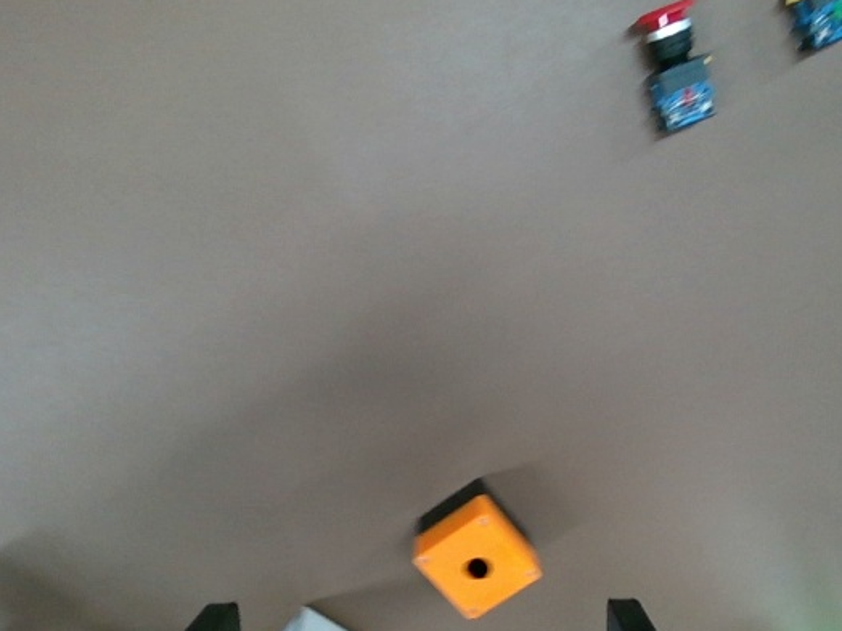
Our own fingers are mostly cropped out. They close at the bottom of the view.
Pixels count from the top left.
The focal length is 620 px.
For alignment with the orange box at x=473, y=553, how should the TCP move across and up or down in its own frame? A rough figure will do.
It's 2 centimetres right and 11 centimetres down.
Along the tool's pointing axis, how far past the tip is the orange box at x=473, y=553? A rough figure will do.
32 centimetres.
